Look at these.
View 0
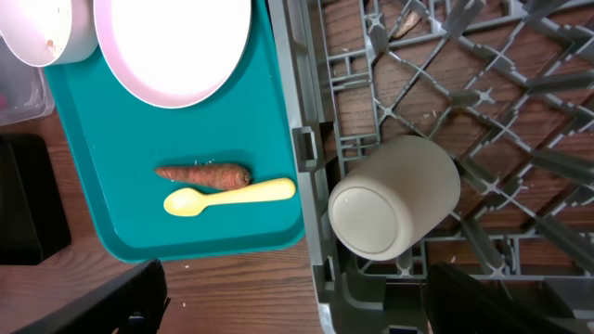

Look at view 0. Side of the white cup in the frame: right.
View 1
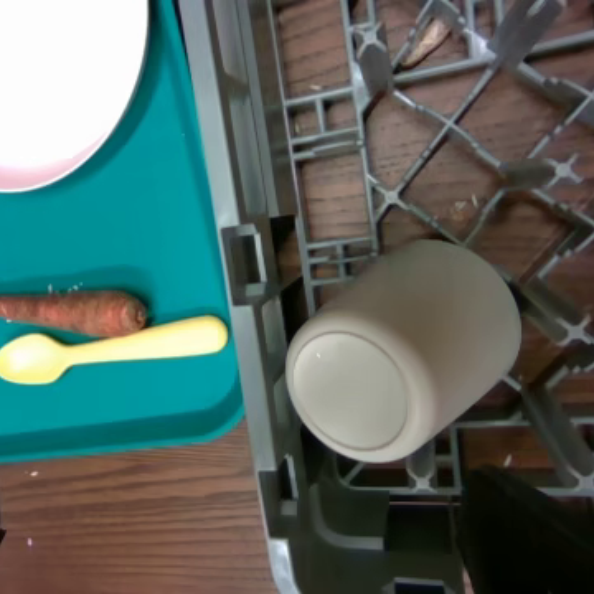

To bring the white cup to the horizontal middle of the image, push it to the left.
